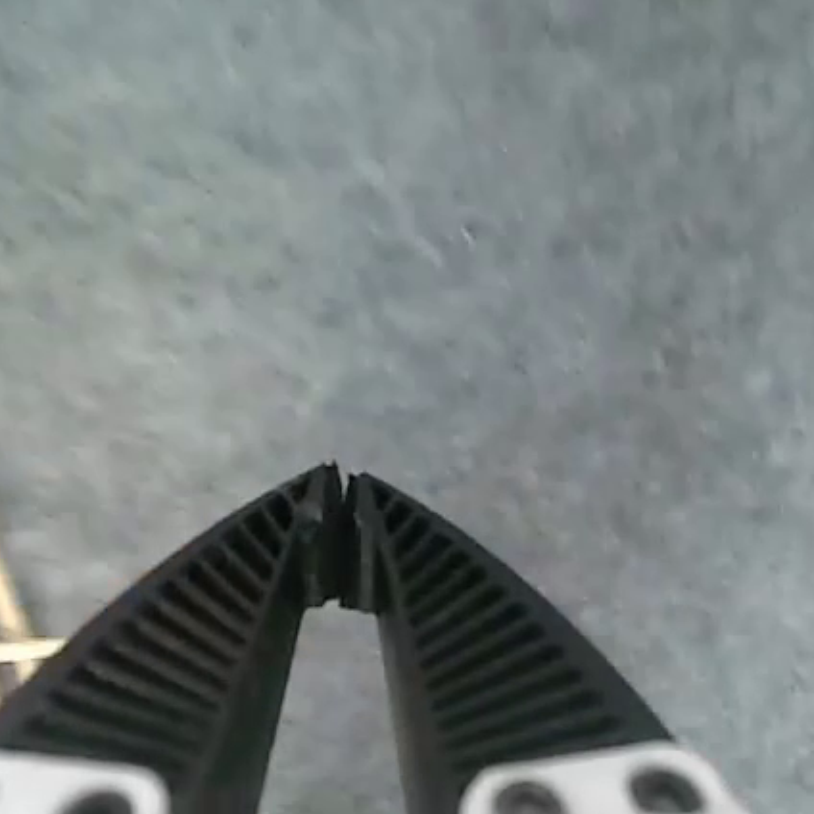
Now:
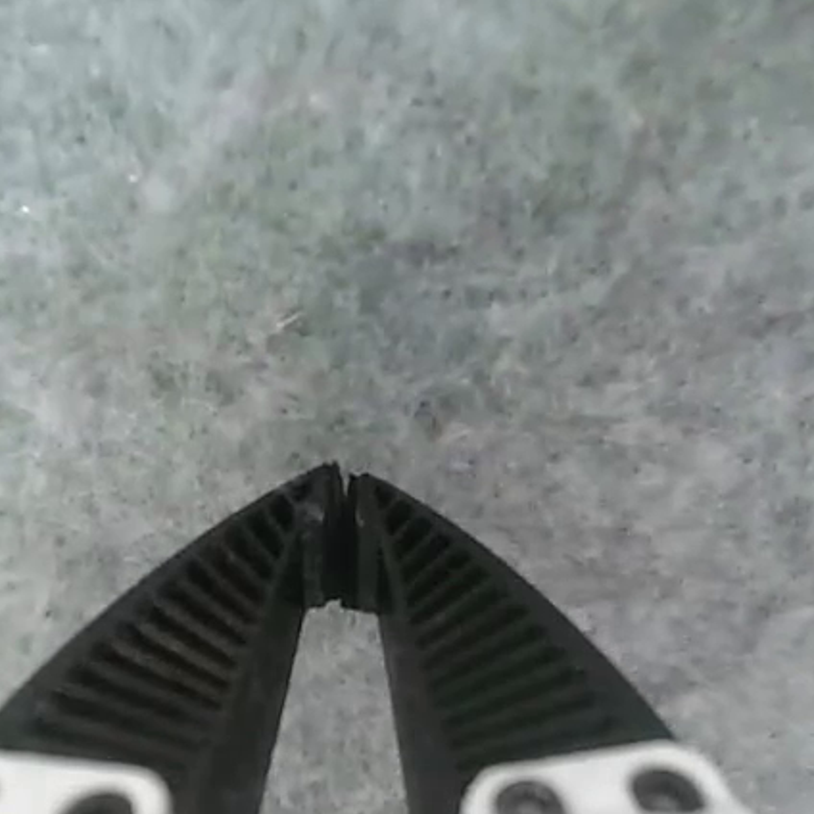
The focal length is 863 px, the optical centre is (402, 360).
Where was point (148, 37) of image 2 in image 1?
[288, 349]
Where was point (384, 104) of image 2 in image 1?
[392, 360]
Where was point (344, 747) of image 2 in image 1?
hidden
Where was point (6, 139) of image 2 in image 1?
[232, 400]
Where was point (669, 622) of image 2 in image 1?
[571, 583]
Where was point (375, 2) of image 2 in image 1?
[381, 320]
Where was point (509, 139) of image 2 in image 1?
[449, 366]
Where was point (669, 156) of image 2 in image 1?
[522, 363]
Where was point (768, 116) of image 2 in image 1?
[562, 339]
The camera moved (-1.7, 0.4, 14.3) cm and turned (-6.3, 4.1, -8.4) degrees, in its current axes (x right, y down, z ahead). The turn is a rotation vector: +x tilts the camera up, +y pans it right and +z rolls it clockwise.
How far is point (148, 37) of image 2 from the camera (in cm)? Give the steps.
Match in image 1: (288, 349)
Lens distortion: small
With the camera's turn undone = (288, 349) rotated by (6.3, -4.1, 8.4) degrees = (233, 232)
Shift in y = 232 − 37 = 195 px
Pixels from centre = 232 − 360 = -128 px
Depth = (focal length × move down − pixels from centre × move ahead) / shift = (863 × 0.4 − (-128) × 14.3) / 195 = (345.2 − (-1830.4)) / 195 = 2175.6 / 195 = 11.2 cm
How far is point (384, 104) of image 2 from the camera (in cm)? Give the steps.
Match in image 1: (392, 360)
Lens distortion: small
With the camera's turn undone = (392, 360) rotated by (6.3, -4.1, 8.4) degrees = (337, 259)
Shift in y = 259 − 104 = 155 px
Pixels from centre = 259 − 360 = -101 px
Depth = (focal length × move down − pixels from centre × move ahead) / shift = (863 × 0.4 − (-101) × 14.3) / 155 = (345.2 − (-1444.3)) / 155 = 1789.5 / 155 = 11.5 cm
